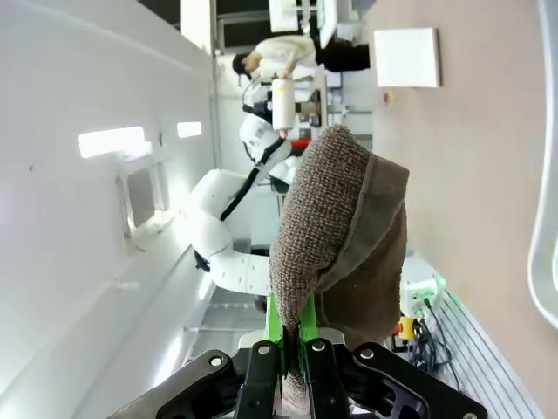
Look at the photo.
Query: Determine the distance from the point at x=25, y=119 to the cloth at x=340, y=227.
Result: 2.04 m or so.
Query: Next, the distance between the point at x=132, y=173 and the point at x=90, y=72.
Result: About 1.02 m.
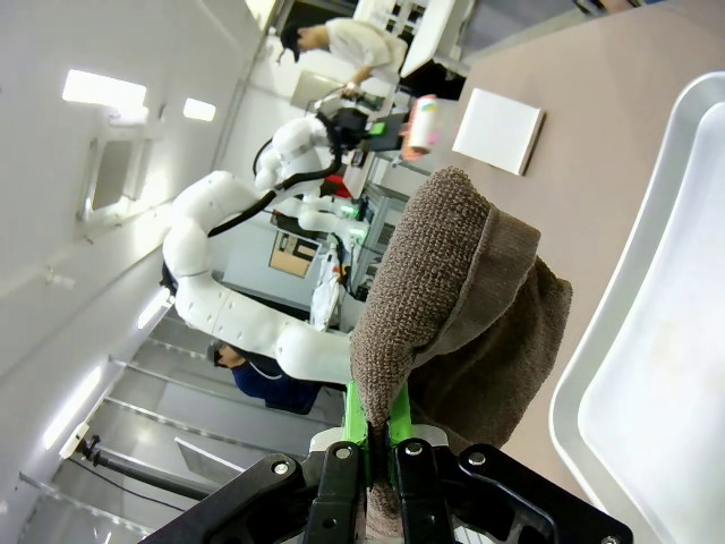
Query: Determine the distance from the tray at x=668, y=341 to the point at x=77, y=128.
Result: 2.69 m or so.
Query: Next, the distance between the point at x=74, y=170 and the point at x=40, y=421.
Result: About 1.68 m.
